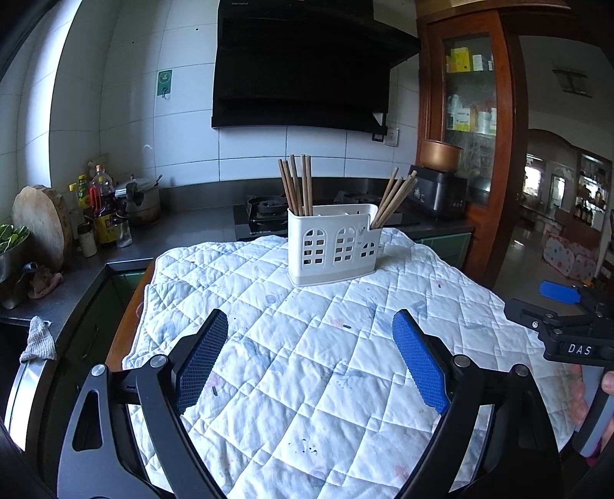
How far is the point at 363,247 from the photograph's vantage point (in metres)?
0.476

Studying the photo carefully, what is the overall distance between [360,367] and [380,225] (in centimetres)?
29.0

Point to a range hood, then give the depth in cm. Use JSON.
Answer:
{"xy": [299, 65], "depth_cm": 84.9}

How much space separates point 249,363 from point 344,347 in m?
0.135

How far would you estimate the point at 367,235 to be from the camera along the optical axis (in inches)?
18.42

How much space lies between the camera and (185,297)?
40.4cm

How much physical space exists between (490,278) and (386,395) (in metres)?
1.262

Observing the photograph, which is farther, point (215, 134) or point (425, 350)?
point (215, 134)

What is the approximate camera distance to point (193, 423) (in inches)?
7.39

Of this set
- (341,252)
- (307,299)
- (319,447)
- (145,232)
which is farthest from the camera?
(145,232)

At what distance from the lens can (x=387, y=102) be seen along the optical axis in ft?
3.468

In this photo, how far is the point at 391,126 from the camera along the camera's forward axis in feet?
3.977

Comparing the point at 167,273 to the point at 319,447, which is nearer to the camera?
the point at 319,447

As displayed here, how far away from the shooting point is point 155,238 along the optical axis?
2.313 feet

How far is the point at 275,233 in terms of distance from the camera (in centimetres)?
77.0

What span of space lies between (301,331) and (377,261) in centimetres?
30.1

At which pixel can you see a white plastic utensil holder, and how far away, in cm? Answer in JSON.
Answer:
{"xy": [334, 246], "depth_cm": 44.6}

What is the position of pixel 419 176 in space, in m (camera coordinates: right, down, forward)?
(0.544, -0.356, 1.044)

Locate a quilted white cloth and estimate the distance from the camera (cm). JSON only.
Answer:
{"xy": [307, 365], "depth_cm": 28.7}

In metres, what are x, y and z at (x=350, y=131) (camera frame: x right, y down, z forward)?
(0.224, -0.630, 1.160)

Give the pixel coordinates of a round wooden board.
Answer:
(40,227)

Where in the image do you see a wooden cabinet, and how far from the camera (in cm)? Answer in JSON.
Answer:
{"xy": [472, 100], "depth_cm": 89.0}
